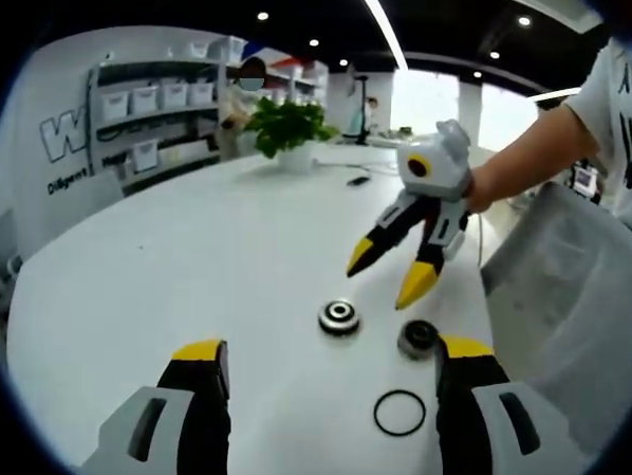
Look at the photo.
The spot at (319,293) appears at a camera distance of 10 inches.
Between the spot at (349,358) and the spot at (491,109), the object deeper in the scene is the spot at (491,109).
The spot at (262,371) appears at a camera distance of 7 inches.
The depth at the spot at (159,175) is 76 inches.
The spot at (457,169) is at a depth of 7 inches.
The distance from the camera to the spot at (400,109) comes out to 166 inches.
